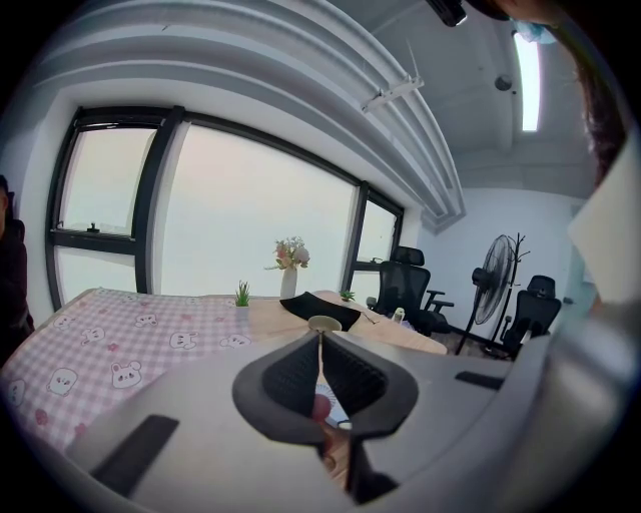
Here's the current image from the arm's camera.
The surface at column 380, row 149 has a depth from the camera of 1.15 metres.
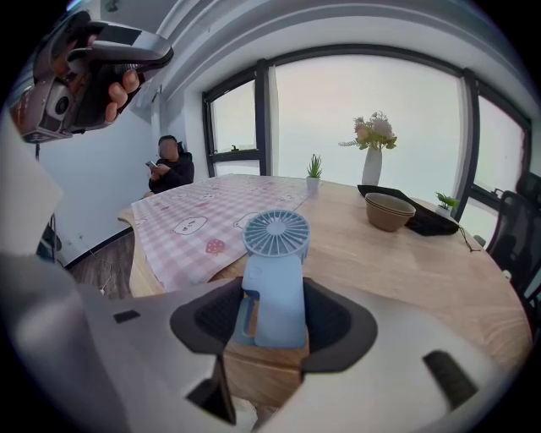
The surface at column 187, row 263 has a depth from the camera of 0.17 metres.
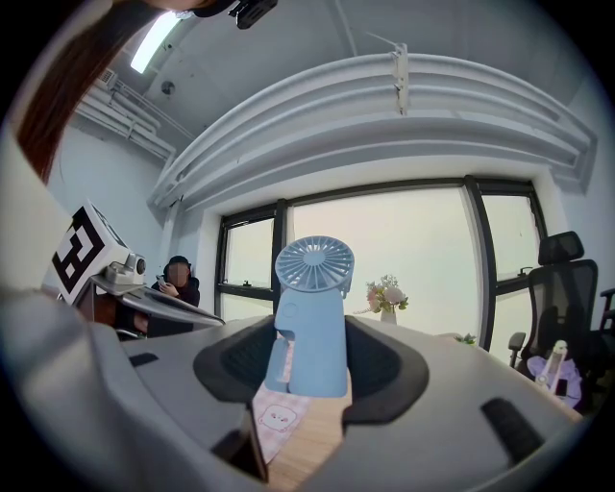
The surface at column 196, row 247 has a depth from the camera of 1.45 metres.
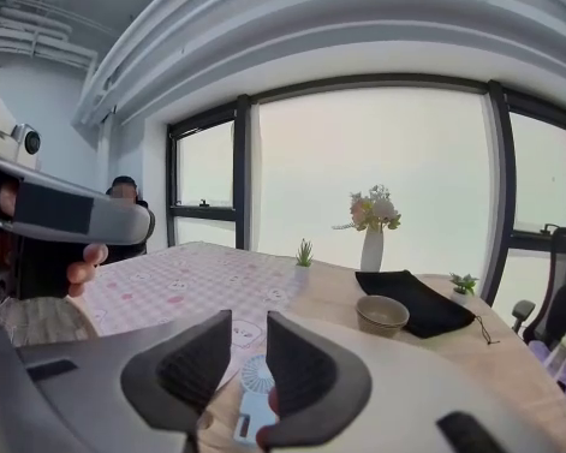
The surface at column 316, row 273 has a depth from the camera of 0.71 metres.
